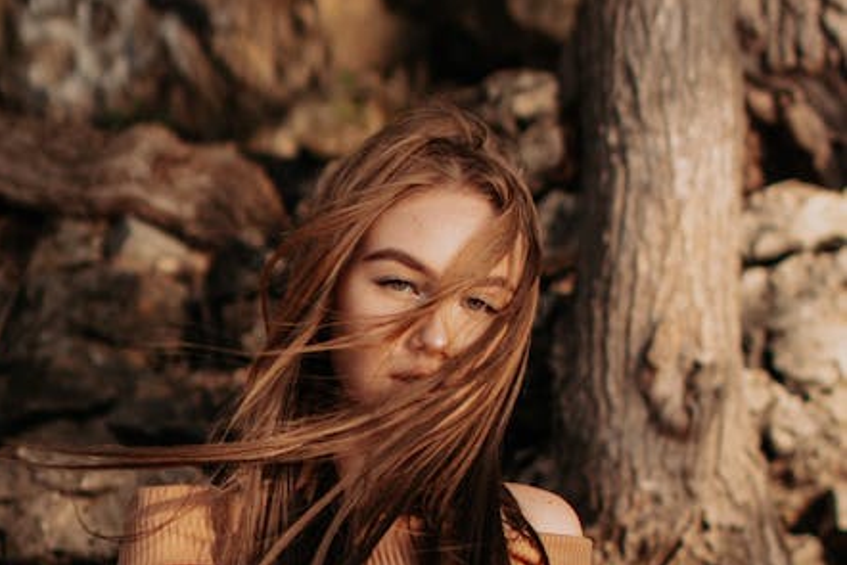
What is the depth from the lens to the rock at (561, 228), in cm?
466.4
